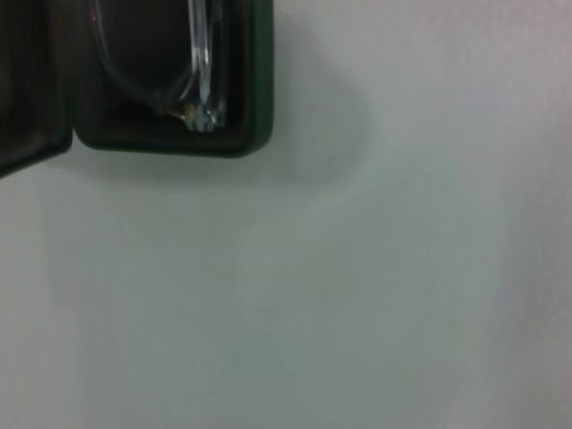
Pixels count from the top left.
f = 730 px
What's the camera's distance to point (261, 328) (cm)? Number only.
24.3
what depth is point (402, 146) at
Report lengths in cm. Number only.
21.1
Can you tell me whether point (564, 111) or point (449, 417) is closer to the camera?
point (564, 111)
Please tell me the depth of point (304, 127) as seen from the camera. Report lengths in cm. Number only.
22.1
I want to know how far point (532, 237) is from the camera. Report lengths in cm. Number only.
20.3
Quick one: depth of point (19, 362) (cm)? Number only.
28.8
